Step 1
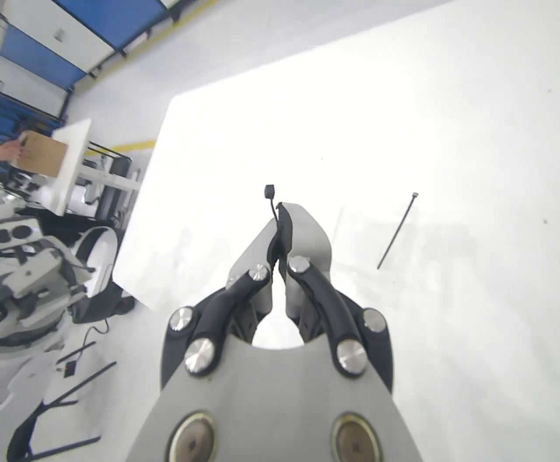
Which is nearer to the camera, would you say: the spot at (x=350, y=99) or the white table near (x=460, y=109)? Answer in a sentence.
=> The white table near (x=460, y=109) is nearer.
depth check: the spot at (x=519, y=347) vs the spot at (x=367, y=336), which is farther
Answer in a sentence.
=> The spot at (x=519, y=347) is further.
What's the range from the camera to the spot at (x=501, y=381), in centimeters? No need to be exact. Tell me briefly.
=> Somewhere near 18 cm.
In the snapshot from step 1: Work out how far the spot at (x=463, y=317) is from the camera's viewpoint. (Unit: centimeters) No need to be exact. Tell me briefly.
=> Roughly 20 cm from the viewpoint.
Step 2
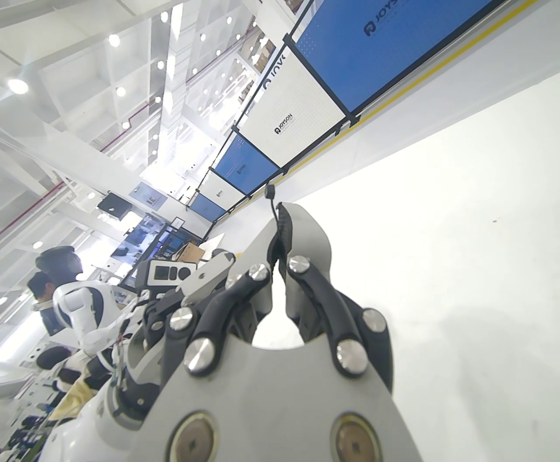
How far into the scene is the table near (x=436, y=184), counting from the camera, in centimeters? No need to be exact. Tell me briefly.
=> Roughly 31 cm from the viewpoint.
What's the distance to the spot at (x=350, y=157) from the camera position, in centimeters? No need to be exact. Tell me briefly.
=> Approximately 168 cm.
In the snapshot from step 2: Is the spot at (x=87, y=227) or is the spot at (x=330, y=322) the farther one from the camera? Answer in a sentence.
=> The spot at (x=87, y=227) sits farther back.
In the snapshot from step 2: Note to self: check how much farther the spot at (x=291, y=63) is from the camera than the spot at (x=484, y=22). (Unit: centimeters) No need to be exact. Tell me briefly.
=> By about 54 cm.
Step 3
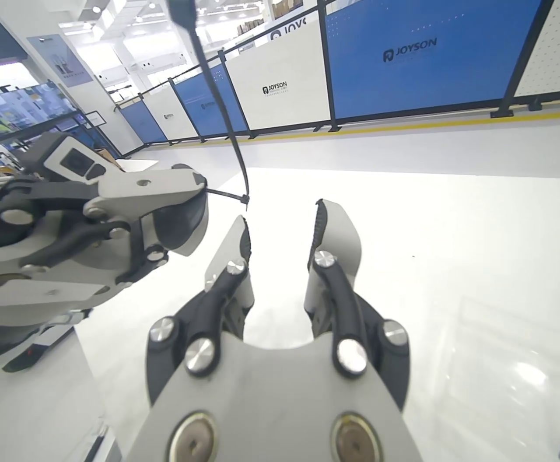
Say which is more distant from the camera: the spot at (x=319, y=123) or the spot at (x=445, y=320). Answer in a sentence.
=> The spot at (x=319, y=123) is further.
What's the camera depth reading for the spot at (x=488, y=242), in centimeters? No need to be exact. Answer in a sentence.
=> It's 27 cm away.
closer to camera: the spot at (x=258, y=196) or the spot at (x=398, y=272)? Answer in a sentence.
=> Pretty sure it's the spot at (x=398, y=272).
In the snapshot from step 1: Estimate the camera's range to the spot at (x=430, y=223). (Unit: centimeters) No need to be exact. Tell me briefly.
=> 23 cm, roughly.
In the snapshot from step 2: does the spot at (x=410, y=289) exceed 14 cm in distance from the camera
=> Yes.
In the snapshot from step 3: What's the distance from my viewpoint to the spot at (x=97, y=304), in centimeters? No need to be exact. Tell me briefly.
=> Maybe 14 cm.
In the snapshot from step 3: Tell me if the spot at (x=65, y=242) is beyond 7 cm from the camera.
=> Yes.
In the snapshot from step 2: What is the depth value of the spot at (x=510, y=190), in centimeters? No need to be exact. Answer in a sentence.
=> I'd estimate 23 cm.
